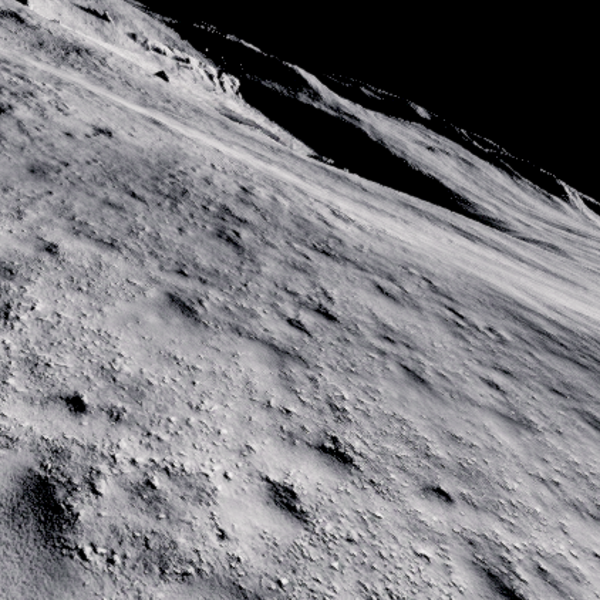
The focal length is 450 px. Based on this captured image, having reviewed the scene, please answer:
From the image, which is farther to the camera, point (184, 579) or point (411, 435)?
point (411, 435)

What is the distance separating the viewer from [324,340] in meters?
7.99

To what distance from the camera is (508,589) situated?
4056mm

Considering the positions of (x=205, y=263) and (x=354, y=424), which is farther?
(x=205, y=263)

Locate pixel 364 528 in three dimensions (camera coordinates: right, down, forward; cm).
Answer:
(65, 225, 429)

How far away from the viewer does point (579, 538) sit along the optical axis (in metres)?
5.13

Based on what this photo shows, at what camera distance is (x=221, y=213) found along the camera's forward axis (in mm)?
12778

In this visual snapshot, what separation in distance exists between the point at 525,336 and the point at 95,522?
11894 mm

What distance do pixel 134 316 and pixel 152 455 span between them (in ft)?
9.02

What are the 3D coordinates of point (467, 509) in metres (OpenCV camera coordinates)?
(1.98, 2.48, 5.02)

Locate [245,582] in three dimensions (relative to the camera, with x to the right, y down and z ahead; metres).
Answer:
(-0.40, 2.17, 3.43)

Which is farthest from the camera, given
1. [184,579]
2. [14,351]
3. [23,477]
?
[14,351]

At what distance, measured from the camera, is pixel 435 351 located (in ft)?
30.2

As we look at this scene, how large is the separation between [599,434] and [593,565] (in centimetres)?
415

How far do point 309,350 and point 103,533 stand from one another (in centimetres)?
437

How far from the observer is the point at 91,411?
4735 mm

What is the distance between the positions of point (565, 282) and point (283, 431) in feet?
159

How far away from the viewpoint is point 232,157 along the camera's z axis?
2474cm

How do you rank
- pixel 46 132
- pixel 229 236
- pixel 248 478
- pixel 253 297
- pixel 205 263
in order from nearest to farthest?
pixel 248 478 → pixel 253 297 → pixel 205 263 → pixel 229 236 → pixel 46 132

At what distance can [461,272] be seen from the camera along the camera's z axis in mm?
17736

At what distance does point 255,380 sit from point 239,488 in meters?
1.97

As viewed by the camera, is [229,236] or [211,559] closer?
[211,559]

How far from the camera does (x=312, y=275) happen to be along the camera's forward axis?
10863 mm
